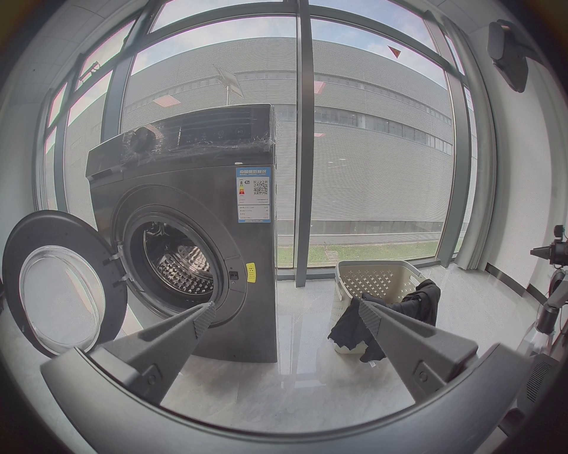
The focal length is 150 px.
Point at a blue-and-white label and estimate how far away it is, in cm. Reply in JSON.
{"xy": [254, 194], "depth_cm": 28.7}
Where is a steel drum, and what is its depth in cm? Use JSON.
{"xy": [177, 266], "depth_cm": 45.3}
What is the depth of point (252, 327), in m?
0.40
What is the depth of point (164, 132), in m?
0.23
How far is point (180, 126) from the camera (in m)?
0.23
